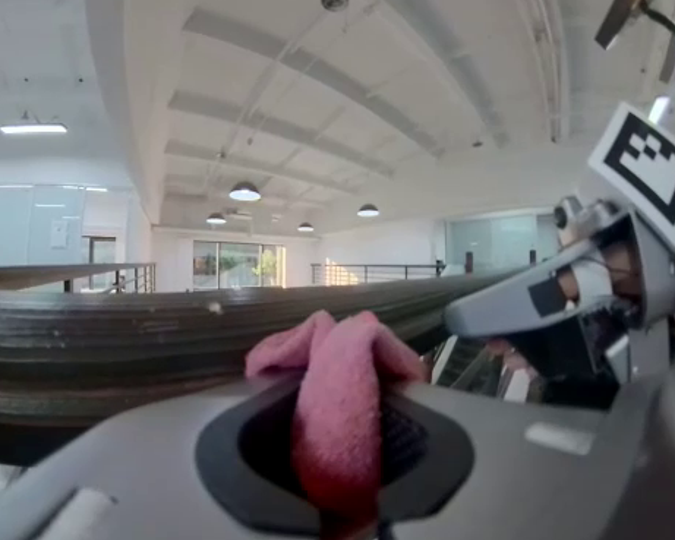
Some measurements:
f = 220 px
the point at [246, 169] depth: 469.6 cm.
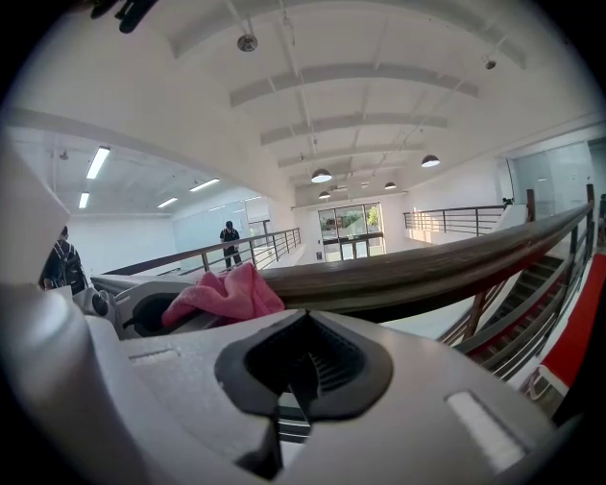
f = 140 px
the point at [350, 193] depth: 585.5 cm.
